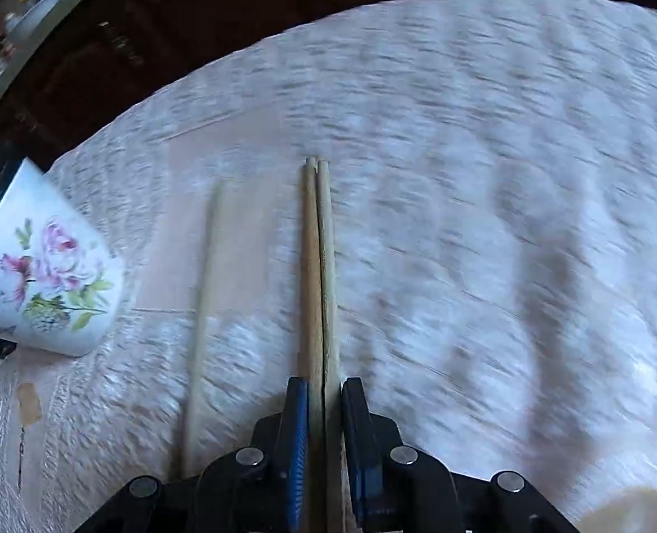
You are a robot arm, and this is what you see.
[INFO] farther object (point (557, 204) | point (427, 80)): point (427, 80)
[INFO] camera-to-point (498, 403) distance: 3.9 inches
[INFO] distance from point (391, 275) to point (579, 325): 3.1 inches
